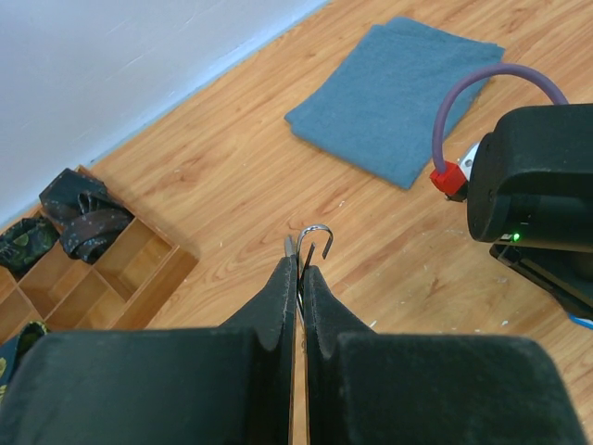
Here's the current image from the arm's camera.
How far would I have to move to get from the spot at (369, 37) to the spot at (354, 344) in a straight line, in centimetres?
60.9 cm.
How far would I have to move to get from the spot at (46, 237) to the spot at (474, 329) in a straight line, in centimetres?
53.7 cm.
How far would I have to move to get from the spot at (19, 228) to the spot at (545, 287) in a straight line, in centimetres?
60.8 cm.
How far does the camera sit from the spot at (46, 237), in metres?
0.483 m.
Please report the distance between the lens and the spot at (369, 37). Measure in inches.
21.8 in.
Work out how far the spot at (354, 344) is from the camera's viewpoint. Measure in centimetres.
3.4 cm.
